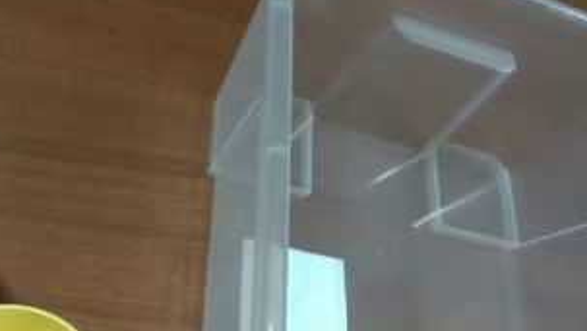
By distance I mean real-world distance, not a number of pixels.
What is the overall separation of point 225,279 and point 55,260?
96 mm

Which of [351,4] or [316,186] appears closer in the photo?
[351,4]

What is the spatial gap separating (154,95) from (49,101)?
0.227 ft

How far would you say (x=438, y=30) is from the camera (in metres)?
0.407

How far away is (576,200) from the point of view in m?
0.457

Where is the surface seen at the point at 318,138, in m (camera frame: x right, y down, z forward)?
(0.015, -0.018, 0.452)

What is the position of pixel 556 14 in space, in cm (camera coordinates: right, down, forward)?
(15.1, -8.7, 40.8)

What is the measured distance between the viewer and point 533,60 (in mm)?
434

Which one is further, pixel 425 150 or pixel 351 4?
pixel 425 150

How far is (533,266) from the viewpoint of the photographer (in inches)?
18.53

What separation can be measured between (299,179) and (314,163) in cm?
2.0

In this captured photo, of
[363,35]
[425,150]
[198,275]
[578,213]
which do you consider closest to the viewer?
[198,275]

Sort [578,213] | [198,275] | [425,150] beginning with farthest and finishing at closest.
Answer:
[425,150] > [578,213] > [198,275]

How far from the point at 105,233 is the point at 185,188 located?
61 mm

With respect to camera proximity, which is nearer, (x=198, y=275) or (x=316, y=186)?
(x=198, y=275)

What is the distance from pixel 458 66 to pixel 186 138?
0.175 meters

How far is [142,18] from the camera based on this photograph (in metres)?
0.441

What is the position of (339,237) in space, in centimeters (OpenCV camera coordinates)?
(2.9, 4.7, 42.0)

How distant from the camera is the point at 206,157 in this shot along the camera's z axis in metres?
0.409

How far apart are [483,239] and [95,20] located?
1.027ft

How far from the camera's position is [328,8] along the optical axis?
15.28 inches

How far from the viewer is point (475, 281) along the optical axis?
0.456 metres

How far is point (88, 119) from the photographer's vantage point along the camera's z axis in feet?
1.257
